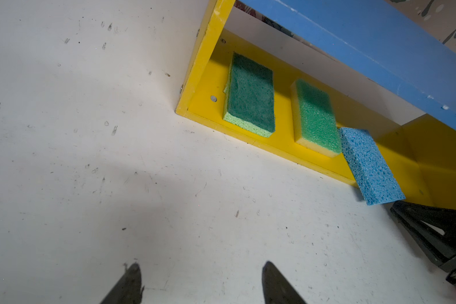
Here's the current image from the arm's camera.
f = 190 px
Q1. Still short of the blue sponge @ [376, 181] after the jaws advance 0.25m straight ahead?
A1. Nope.

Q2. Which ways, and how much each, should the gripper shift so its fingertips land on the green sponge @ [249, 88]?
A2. Right: 0.067m, up: 0.049m, forward: 0.218m.

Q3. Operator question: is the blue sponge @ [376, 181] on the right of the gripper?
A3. Yep.

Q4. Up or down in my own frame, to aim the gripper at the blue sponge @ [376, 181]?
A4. Down.

